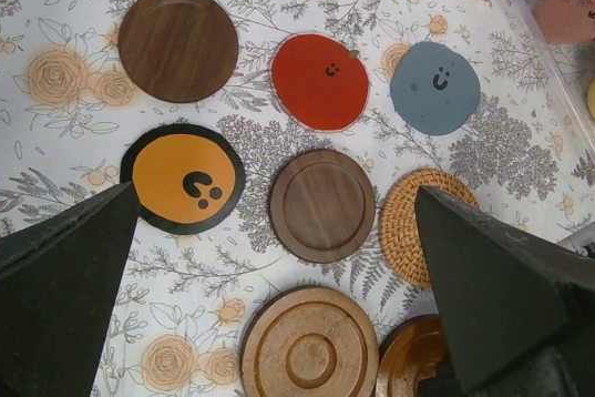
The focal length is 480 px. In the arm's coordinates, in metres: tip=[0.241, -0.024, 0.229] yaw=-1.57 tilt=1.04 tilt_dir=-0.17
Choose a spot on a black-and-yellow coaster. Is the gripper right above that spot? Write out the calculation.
Black-and-yellow coaster: at (183, 164)
Going straight down, the gripper lands at: (197, 201)
Gap right in the picture ≈ -0.012 m
Gap up in the picture ≈ 0.027 m
Picture right, in the arm's axes = (cos(yaw), sin(yaw)) = (cos(-1.57), sin(-1.57)) = (0.001, -1.000)
Picture up, in the arm's axes = (-sin(yaw), cos(yaw)) = (1.000, 0.001)
Move = gap right · picture right + gap up · picture up = -0.012 · (0.001, -1.000) + 0.027 · (1.000, 0.001) = (0.027, 0.012) m
Goal = tip + move = (0.241, -0.024) + (0.027, 0.012) = (0.268, -0.012) m
Length of the move = √(0.027² + 0.012²) = 0.030 m
Lined up (within 0.02 m)? 0.030 ≥ 0.02, so no
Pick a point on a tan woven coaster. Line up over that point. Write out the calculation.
Tan woven coaster: at (401, 246)
Going straight down, the gripper lands at: (197, 201)
Gap right in the picture ≈ 0.167 m
Gap up in the picture ≈ -0.036 m
Picture right, in the arm's axes = (cos(yaw), sin(yaw)) = (cos(-1.57), sin(-1.57)) = (0.001, -1.000)
Picture up, in the arm's axes = (-sin(yaw), cos(yaw)) = (1.000, 0.001)
Move = gap right · picture right + gap up · picture up = 0.167 · (0.001, -1.000) + (-0.036) · (1.000, 0.001) = (-0.036, -0.167) m
Goal = tip + move = (0.241, -0.024) + (-0.036, -0.167) = (0.205, -0.191) m
Length of the move = √((-0.036)² + (-0.167)²) = 0.171 m
Lined up before the move (within 0.02 m)? 0.171 ≥ 0.02, so no
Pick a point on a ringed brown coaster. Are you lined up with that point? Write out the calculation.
Ringed brown coaster: at (309, 355)
Going straight down, the gripper lands at: (197, 201)
Gap right in the picture ≈ 0.087 m
Gap up in the picture ≈ -0.116 m
Picture right, in the arm's axes = (cos(yaw), sin(yaw)) = (cos(-1.57), sin(-1.57)) = (0.001, -1.000)
Picture up, in the arm's axes = (-sin(yaw), cos(yaw)) = (1.000, 0.001)
Move = gap right · picture right + gap up · picture up = 0.087 · (0.001, -1.000) + (-0.116) · (1.000, 0.001) = (-0.116, -0.087) m
Goal = tip + move = (0.241, -0.024) + (-0.116, -0.087) = (0.125, -0.111) m
Length of the move = √((-0.116)² + (-0.087)²) = 0.145 m
Lined up (within 0.02 m)? 0.145 ≥ 0.02, so no
